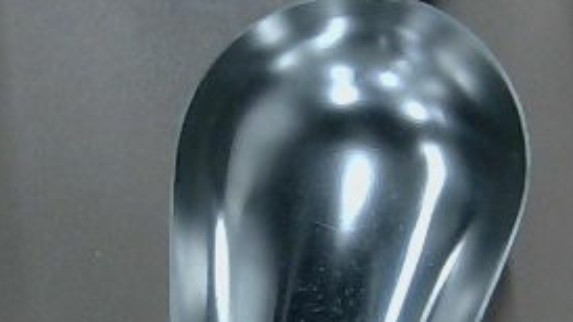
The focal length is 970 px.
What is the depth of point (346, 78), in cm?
27.4
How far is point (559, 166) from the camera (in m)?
0.300
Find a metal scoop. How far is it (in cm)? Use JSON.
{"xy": [348, 258], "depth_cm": 28.0}
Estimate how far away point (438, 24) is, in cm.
26.1
